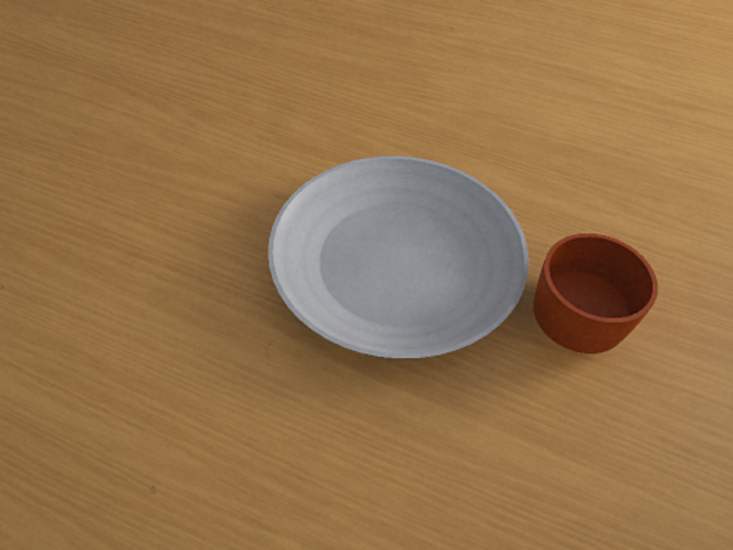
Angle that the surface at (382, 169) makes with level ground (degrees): 35°
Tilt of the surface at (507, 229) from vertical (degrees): 54°
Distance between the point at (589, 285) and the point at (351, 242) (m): 0.13m
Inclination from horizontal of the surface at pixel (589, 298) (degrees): 0°
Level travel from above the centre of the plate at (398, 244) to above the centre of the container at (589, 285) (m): 0.10m
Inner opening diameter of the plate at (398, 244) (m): 0.13m
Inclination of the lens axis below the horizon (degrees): 53°
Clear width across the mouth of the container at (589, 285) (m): 0.05m
